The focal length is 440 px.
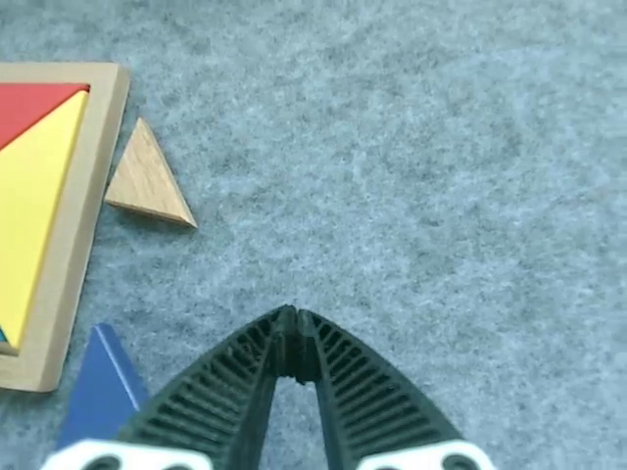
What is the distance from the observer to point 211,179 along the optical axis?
16.2 centimetres

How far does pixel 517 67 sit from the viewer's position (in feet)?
0.521

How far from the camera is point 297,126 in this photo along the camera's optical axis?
164 millimetres

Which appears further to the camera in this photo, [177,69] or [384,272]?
[177,69]

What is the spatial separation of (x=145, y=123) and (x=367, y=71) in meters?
0.086

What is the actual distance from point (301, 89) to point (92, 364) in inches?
4.68

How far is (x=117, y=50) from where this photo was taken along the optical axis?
0.184 meters

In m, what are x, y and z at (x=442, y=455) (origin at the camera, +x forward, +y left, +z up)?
(0.076, -0.020, -0.038)

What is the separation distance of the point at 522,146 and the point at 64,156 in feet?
0.532

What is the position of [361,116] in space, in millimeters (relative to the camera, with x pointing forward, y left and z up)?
(162, -13, 44)

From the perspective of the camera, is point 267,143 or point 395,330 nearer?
point 395,330

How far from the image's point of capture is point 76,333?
153 millimetres

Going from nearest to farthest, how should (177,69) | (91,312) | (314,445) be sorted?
(314,445), (91,312), (177,69)

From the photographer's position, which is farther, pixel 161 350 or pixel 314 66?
pixel 314 66

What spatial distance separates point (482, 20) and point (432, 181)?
0.068 meters

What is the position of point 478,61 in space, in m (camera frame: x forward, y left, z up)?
(0.162, -0.056, 0.064)

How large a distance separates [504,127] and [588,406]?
92 mm

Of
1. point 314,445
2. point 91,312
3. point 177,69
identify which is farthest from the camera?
point 177,69

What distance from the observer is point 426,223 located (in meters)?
0.148

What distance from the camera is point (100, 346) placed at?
0.141 metres

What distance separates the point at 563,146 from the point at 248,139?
0.110m

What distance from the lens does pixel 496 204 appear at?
14.7cm

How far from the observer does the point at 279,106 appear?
167 millimetres
